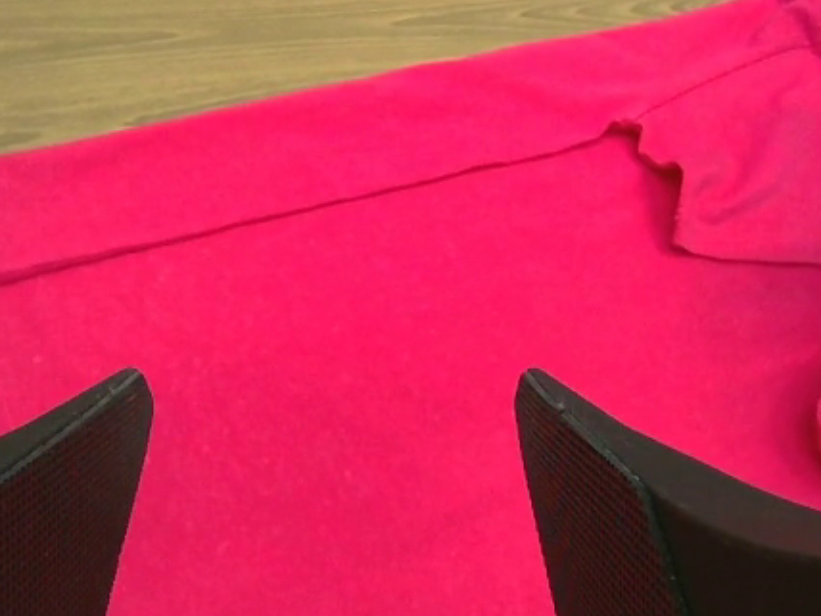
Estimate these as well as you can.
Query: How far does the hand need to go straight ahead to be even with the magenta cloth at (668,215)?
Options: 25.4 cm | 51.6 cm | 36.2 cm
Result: 25.4 cm
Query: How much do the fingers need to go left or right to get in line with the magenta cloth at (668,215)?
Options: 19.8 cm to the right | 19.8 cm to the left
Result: 19.8 cm to the right
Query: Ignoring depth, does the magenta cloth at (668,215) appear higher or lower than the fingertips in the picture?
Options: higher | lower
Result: higher
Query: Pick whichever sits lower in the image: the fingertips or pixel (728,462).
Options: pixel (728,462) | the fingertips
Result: pixel (728,462)
